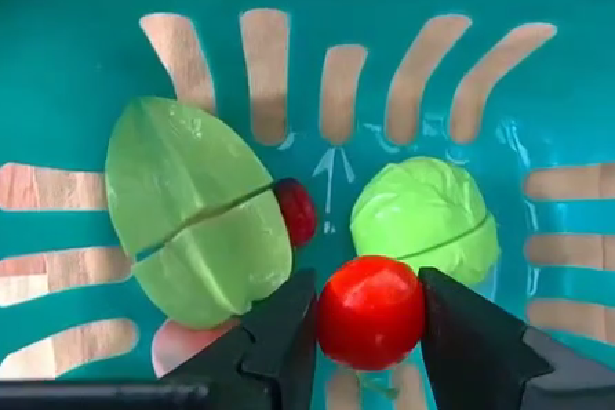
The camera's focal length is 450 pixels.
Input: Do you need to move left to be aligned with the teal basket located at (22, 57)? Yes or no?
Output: yes
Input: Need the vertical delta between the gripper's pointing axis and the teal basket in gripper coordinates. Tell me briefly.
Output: Shift 5.4cm up to line up.
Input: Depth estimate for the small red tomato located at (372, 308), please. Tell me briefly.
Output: The small red tomato located at (372, 308) sits about 9.5cm away.
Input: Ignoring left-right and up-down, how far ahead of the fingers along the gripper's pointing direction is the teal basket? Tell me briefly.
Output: 1.6cm ahead.
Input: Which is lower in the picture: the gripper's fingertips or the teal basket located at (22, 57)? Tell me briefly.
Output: In the picture, the gripper's fingertips appear lower than the teal basket located at (22, 57).
